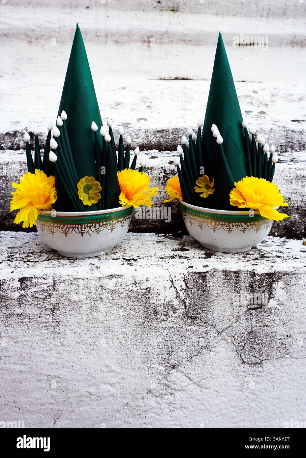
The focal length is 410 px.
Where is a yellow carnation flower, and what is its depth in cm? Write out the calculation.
Location: (32, 197)
Opposite edges: (18, 223), (45, 173)
Size in pixels = sqrt((45 - 18)**2 + (223 - 173)**2) = 57 px
Actual size ~ 7.2 cm
Depth = focal length * actual size / size in pixels = 410 * 7.2 / 57 = 51.8 cm
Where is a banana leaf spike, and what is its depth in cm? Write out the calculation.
Location: (97, 160)
Opposite edges: (93, 121), (101, 209)
Size in pixels = sqrt((101 - 93)**2 + (209 - 121)**2) = 88 px
Actual size ~ 11.6 cm
Depth = focal length * actual size / size in pixels = 410 * 11.6 / 88 = 54.0 cm
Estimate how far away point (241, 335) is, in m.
0.545
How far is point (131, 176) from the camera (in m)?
0.562
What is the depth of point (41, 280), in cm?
52.8
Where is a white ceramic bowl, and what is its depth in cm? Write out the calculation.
Location: (83, 231)
Opposite edges: (39, 233), (129, 226)
Size in pixels = sqrt((129 - 39)**2 + (233 - 226)**2) = 90 px
Actual size ~ 11.9 cm
Depth = focal length * actual size / size in pixels = 410 * 11.9 / 90 = 54.2 cm
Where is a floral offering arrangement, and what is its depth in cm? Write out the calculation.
Location: (79, 156)
Opposite edges: (75, 211), (77, 25)
Size in pixels = sqrt((77 - 75)**2 + (211 - 25)**2) = 186 px
Actual size ~ 24.3 cm
Depth = focal length * actual size / size in pixels = 410 * 24.3 / 186 = 53.6 cm
